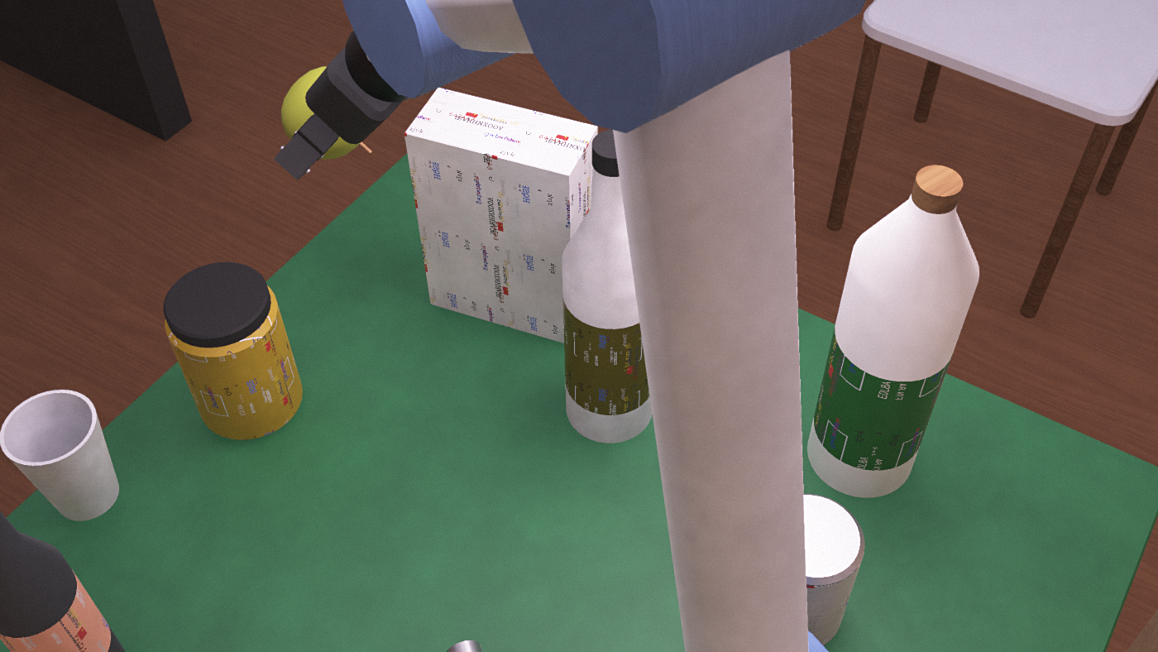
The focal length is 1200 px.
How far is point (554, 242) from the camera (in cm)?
100.5
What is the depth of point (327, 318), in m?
1.125
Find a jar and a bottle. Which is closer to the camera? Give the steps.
Jar: pixel (233, 350), depth ≈ 94.5 cm
Bottle: pixel (893, 339), depth ≈ 84.2 cm
Compare the depths: 84.2 < 94.5
Answer: bottle
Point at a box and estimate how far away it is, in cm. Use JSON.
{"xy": [498, 207], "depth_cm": 99.9}
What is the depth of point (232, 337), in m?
0.938
